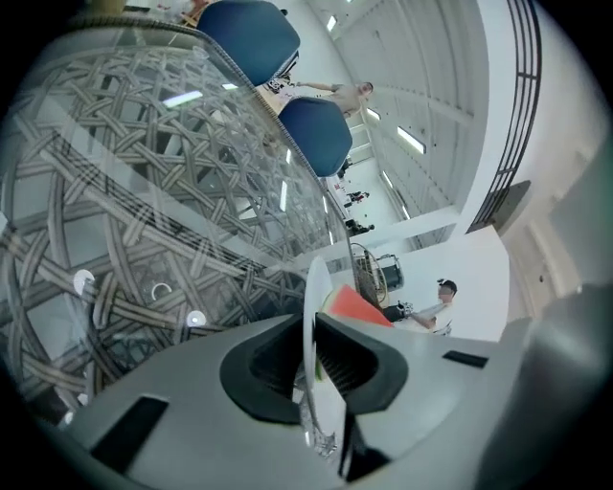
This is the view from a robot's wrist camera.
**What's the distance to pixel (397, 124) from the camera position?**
2.870 meters

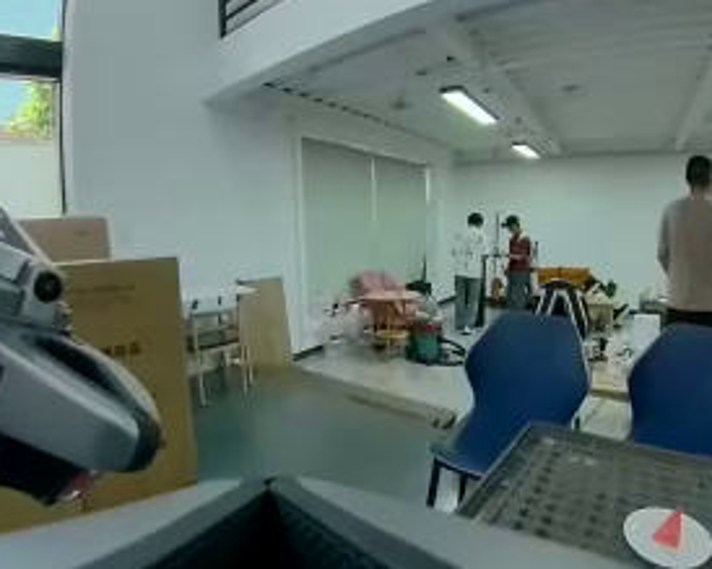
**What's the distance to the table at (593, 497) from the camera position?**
0.671 meters

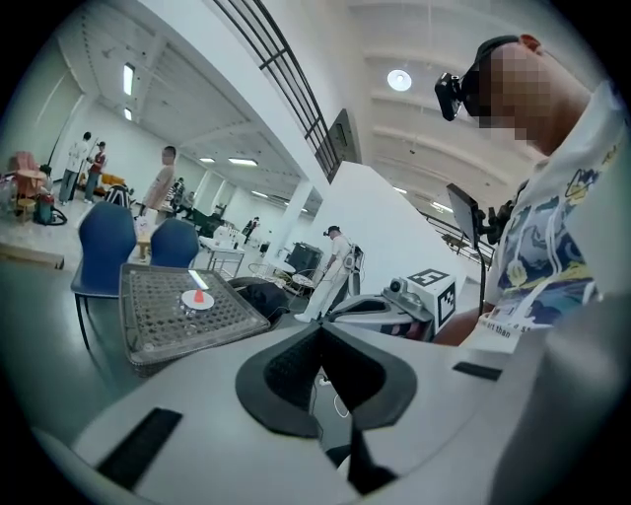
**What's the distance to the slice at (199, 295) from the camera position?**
0.582 meters

